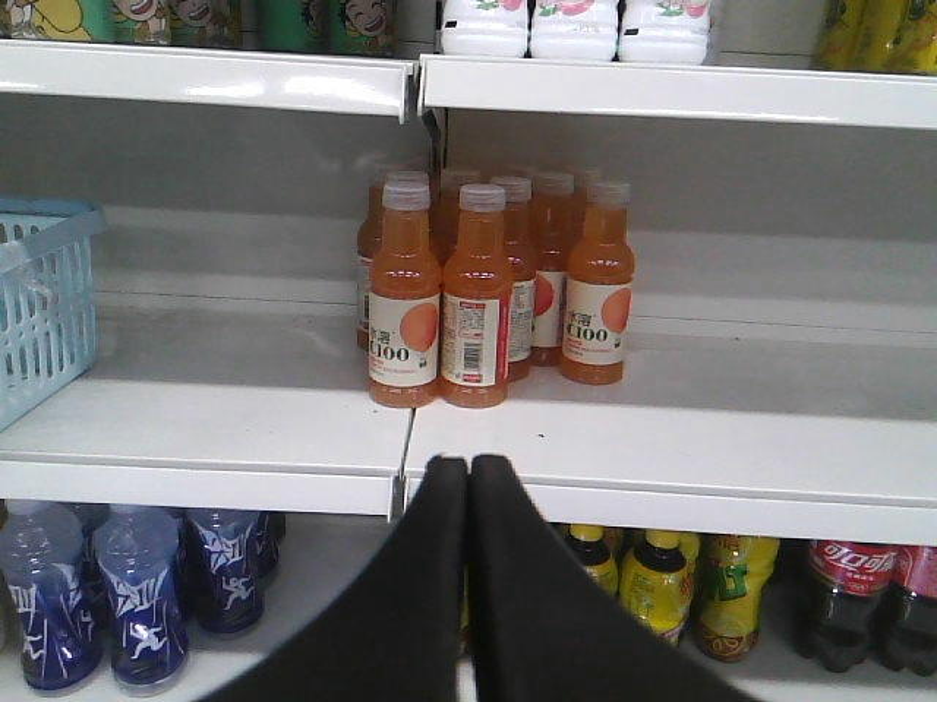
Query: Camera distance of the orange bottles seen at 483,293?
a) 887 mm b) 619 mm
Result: b
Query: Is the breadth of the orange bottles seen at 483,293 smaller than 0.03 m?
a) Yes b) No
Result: b
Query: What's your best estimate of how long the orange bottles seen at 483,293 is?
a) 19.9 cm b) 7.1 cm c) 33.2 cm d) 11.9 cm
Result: a
